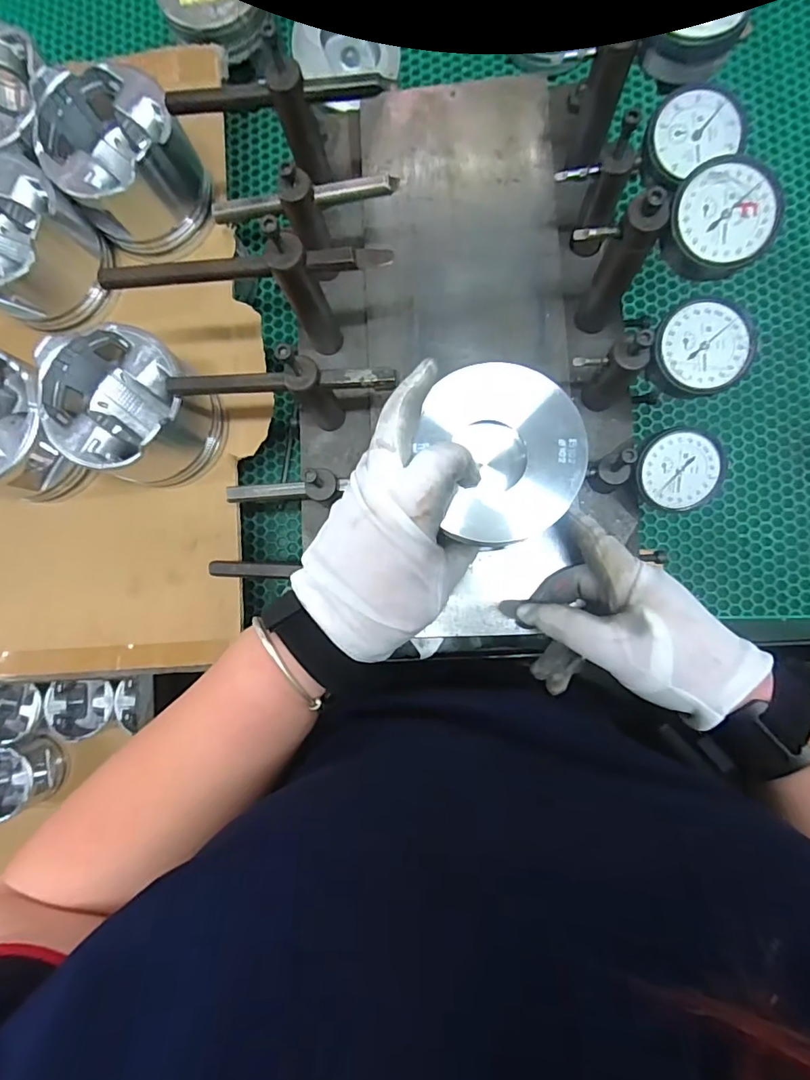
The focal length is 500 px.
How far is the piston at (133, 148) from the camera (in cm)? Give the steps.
Opposite edges: (59, 66), (162, 255)
Physical span ≈ 16.8 cm
Span in pixels = √((162 - 59)² + (255 - 66)²) = 215 px
Depth = focal length · physical span / span in pixels = 500 · 16.8 / 215 = 39.1 cm
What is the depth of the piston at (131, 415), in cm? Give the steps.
Opposite edges: (38, 413), (224, 413)
Physical span ≈ 13.8 cm
Span in pixels = 224 - 38 = 186 px
Depth = focal length · physical span / span in pixels = 500 · 13.8 / 186 = 37.1 cm
